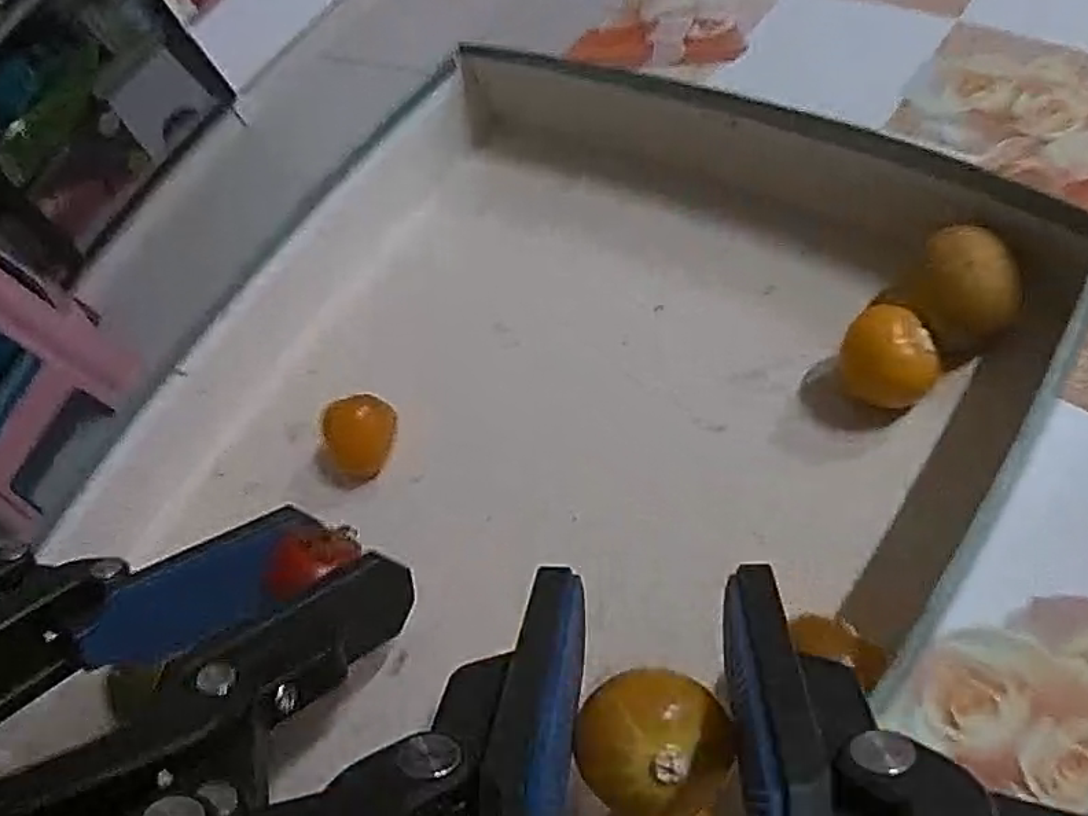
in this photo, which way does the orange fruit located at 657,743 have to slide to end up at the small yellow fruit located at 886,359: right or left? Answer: right
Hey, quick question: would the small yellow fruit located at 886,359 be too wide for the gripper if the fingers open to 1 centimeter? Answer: yes
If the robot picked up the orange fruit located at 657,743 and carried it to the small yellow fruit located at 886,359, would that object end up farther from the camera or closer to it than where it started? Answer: farther
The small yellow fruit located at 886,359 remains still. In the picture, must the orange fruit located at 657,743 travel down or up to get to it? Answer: up
